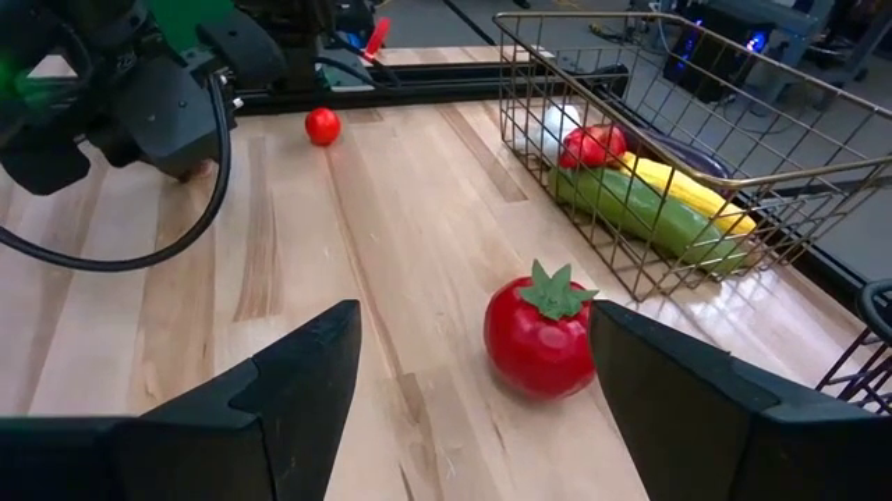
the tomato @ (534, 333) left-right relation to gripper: right
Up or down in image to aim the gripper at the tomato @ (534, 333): down
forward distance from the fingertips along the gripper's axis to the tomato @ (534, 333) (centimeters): 10.4
